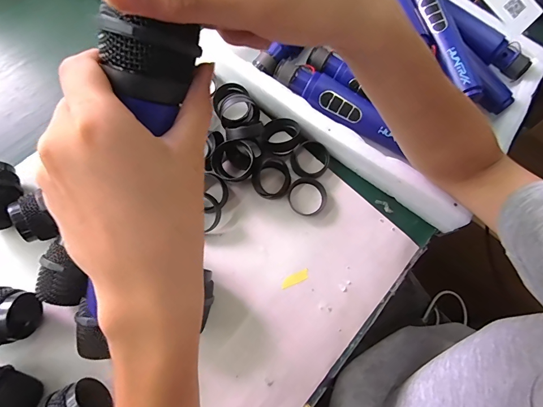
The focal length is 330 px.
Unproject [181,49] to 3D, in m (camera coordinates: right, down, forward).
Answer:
(-0.044, -0.075, 0.164)

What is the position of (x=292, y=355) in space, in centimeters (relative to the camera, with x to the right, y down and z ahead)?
(2.2, 15.2, 32.8)

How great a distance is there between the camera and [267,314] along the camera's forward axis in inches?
13.33

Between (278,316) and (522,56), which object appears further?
(522,56)

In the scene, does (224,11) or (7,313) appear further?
(7,313)

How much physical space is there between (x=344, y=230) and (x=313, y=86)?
164 mm

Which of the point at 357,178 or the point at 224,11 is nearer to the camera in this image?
the point at 224,11

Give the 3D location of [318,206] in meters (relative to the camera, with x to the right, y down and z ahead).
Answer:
(0.055, 0.004, 0.377)

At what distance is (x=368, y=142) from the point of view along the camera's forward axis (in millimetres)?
367

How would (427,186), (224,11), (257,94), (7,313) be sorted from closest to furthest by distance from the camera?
(224,11) → (7,313) → (427,186) → (257,94)

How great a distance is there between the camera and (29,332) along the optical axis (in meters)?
0.298

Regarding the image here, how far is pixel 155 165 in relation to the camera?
0.157 m

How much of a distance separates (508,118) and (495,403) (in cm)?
31.6

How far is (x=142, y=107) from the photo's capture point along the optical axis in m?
0.166

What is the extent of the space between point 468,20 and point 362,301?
38.5cm

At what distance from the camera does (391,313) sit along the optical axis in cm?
49.1

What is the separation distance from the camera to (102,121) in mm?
143

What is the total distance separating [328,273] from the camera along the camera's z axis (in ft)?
1.167

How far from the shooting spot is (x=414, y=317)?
48.4cm

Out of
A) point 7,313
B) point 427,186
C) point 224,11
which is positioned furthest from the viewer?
point 427,186

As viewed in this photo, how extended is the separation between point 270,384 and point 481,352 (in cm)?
19.8

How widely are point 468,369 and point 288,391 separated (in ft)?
0.563

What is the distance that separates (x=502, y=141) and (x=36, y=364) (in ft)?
1.774
